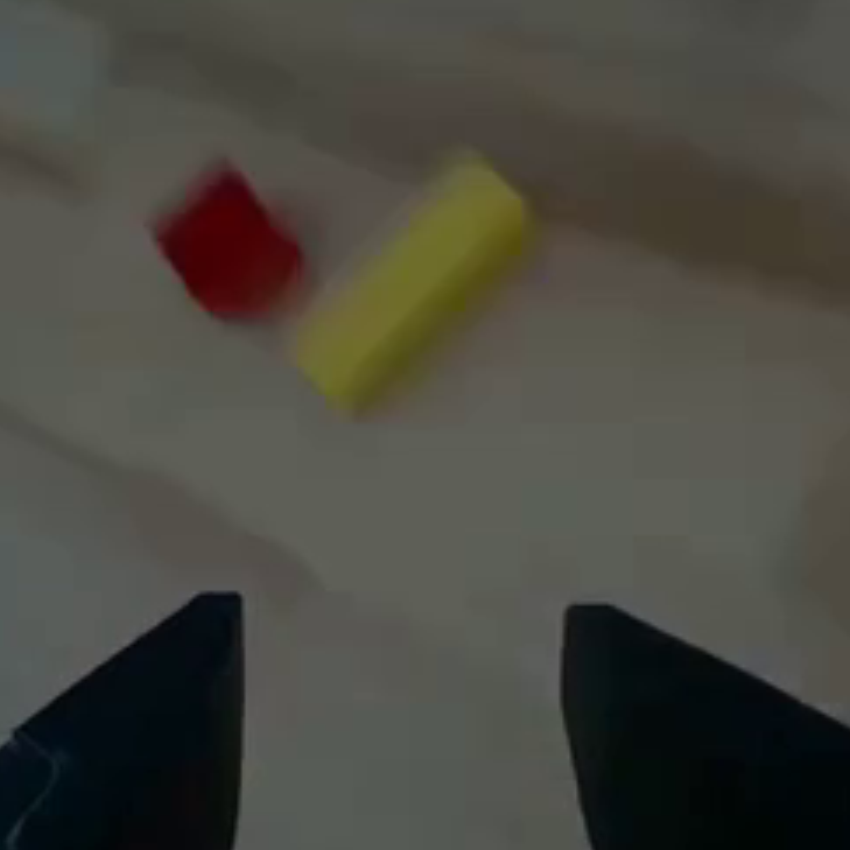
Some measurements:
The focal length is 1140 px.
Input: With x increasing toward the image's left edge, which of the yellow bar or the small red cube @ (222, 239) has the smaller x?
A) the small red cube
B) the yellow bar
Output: B
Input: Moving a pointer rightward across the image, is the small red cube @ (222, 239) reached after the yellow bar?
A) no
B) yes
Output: A
